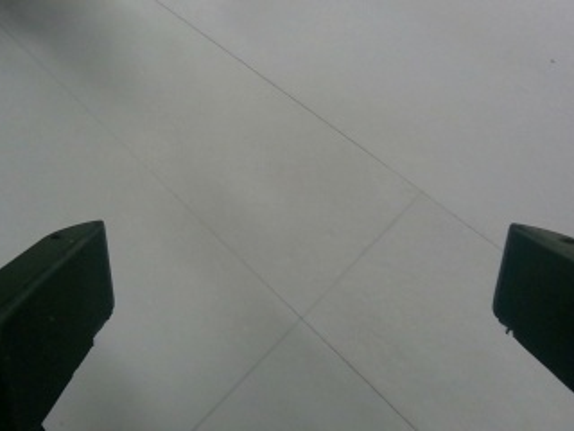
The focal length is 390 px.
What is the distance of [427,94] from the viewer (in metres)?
0.24

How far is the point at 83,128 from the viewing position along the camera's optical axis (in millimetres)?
224

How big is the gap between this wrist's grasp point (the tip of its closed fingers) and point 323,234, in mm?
86

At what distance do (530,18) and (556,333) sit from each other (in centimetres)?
26.8

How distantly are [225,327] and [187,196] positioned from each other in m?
0.07

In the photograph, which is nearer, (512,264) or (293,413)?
(512,264)

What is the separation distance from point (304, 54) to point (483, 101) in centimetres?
11.2

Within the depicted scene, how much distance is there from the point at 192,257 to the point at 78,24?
0.20m

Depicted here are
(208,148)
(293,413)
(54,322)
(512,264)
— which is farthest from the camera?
(208,148)

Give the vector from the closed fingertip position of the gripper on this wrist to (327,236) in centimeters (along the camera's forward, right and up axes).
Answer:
(8.5, 1.8, -0.4)

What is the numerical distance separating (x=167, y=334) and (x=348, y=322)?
0.271ft

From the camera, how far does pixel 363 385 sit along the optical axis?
6.61 inches

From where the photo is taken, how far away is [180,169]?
213mm

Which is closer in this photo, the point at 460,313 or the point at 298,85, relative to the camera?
the point at 460,313

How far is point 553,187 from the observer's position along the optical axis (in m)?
0.21

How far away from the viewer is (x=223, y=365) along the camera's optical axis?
170mm

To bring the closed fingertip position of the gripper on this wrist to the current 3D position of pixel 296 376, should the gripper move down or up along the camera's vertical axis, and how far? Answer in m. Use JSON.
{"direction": "down", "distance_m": 0.063}

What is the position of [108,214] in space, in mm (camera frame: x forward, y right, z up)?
(200, -94, 0)

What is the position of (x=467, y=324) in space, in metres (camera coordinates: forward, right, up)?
(0.180, 0.081, -0.049)

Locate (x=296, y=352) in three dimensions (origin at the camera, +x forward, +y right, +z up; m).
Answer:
(0.173, 0.004, -0.061)

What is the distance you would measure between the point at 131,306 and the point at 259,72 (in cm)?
15.8

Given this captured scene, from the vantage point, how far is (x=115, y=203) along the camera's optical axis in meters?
0.20

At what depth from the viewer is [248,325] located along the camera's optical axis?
0.582 feet

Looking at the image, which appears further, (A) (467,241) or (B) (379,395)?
(A) (467,241)

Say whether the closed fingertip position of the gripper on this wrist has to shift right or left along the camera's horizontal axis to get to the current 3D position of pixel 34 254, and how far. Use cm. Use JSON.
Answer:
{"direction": "left", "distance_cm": 5.1}

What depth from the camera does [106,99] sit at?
0.767 feet

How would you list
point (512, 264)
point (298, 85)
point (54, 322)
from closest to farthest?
point (54, 322), point (512, 264), point (298, 85)
